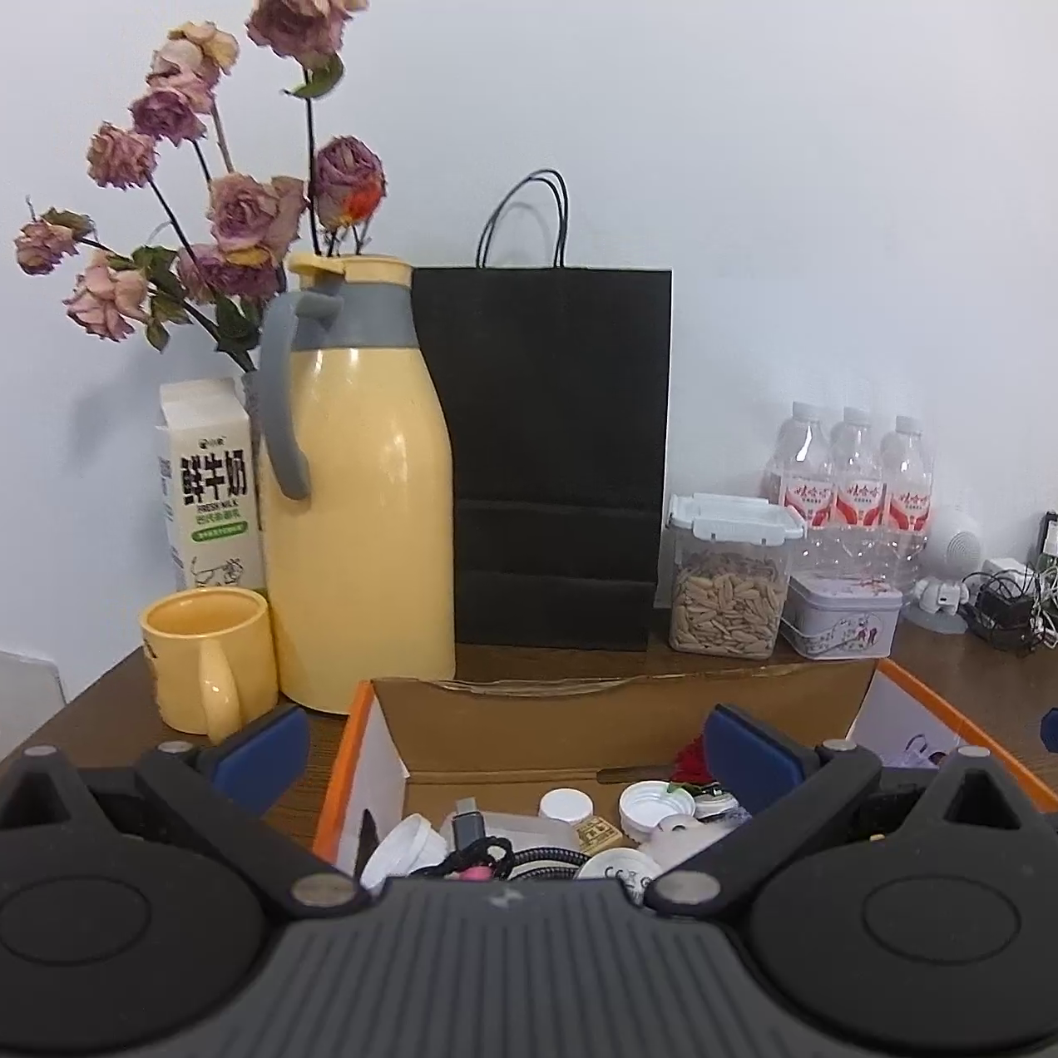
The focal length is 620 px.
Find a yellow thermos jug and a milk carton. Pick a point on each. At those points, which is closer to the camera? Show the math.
Yellow thermos jug: at (357, 456), depth ~ 37.7 cm
Milk carton: at (205, 422), depth ~ 46.2 cm
Depths: 37.7 < 46.2
Closer: yellow thermos jug
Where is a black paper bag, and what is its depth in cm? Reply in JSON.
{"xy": [546, 366], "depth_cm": 49.6}
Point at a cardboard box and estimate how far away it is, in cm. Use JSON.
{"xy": [417, 745], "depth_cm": 34.5}
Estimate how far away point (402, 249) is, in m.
0.57
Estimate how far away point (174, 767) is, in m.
0.08
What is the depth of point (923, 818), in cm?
6.4
